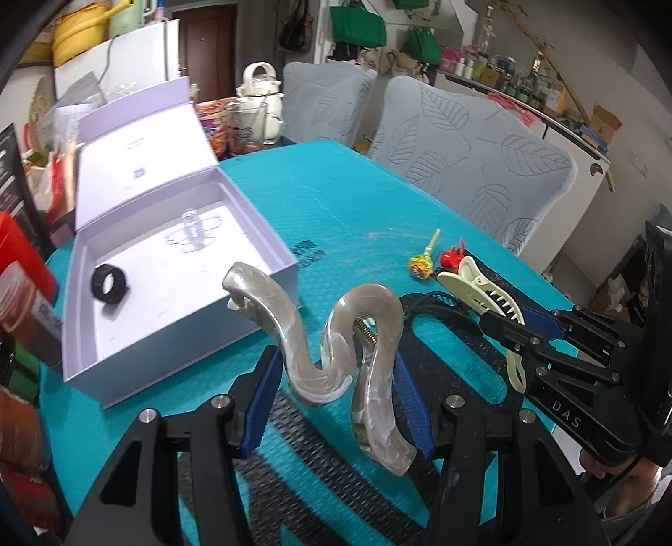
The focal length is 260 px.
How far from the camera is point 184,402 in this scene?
16.7cm

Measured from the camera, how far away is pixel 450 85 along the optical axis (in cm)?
112.2

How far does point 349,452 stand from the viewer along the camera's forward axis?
160mm

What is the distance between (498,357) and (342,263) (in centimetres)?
19.7

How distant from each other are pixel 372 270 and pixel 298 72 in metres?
0.90

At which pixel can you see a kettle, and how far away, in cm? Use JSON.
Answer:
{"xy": [261, 105], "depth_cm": 41.6}

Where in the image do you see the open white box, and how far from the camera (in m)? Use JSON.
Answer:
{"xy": [269, 244], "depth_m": 0.235}

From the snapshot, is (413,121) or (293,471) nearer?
(293,471)

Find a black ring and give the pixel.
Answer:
(109, 286)

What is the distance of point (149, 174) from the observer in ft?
0.85

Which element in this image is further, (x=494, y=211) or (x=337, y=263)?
(x=494, y=211)

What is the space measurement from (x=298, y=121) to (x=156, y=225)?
0.69 metres

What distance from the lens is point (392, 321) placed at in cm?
11.5

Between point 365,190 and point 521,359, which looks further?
point 365,190

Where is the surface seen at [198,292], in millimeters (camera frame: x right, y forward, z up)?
(-136, 234, -8)

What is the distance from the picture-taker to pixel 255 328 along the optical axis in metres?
0.21

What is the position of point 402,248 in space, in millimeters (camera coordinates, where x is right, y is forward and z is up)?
(84, 307, 45)

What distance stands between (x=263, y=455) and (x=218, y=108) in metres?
0.57

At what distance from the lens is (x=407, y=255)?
0.984 feet

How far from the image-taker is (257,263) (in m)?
0.26
